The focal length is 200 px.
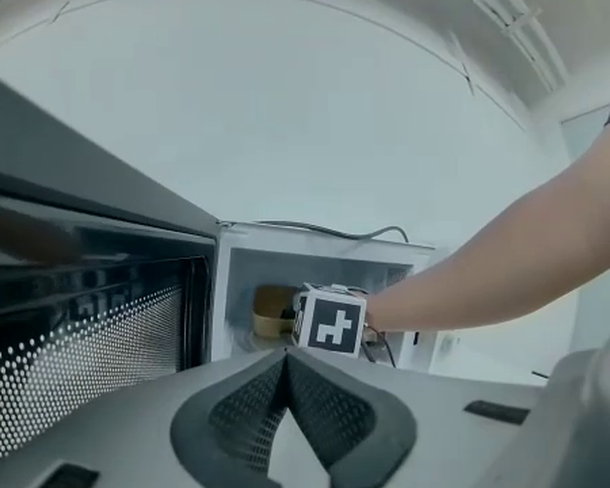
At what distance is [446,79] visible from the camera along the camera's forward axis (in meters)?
0.783

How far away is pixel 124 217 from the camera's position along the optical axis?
0.063 m

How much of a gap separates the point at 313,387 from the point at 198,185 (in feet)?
1.884

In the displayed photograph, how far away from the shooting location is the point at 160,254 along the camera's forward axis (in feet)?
0.329

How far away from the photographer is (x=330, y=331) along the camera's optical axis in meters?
0.194

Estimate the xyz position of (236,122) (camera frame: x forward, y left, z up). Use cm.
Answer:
(54.6, 20.3, 37.1)

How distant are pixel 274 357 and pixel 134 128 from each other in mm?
746

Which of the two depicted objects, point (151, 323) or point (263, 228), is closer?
point (151, 323)

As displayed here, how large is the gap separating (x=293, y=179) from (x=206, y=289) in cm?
46.7

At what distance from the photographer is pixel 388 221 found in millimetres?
654

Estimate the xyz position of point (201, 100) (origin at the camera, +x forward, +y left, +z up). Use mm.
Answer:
(516, 318, 452)

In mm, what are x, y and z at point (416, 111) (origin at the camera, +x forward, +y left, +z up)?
(715, -473, 546)

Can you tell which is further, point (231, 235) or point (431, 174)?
point (431, 174)

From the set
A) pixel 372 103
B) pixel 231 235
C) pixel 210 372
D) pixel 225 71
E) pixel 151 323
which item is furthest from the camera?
pixel 372 103

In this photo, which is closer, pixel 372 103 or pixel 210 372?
pixel 210 372

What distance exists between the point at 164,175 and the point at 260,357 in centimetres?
59.8

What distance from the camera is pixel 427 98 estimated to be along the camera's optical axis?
28.57 inches

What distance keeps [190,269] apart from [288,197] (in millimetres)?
447

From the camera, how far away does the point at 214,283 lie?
22.1 centimetres

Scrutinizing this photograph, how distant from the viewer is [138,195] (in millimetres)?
70

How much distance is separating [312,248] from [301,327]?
0.357 ft

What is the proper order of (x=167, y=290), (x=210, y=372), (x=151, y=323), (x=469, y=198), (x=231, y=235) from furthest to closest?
(x=469, y=198)
(x=231, y=235)
(x=167, y=290)
(x=151, y=323)
(x=210, y=372)

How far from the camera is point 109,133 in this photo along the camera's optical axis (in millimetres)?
431
